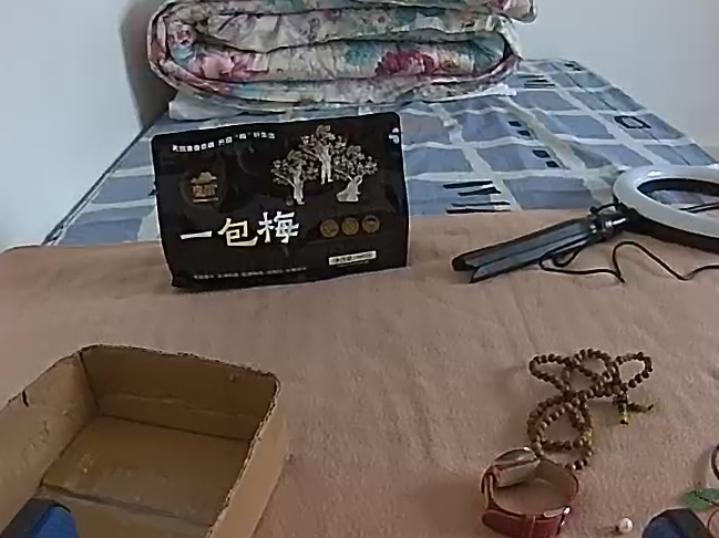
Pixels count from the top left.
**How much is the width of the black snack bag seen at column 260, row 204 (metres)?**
I'd say 0.151m.

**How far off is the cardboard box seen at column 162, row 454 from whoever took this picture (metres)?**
About 0.448m.

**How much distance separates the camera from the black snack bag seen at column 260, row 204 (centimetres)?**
Approximately 63.0cm.

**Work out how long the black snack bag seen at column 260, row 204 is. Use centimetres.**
Roughly 23.3cm at its longest.

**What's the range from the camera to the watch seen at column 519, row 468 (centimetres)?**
Maybe 40.8cm.

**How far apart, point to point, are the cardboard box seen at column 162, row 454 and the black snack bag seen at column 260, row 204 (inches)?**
The distance is about 10.7in.

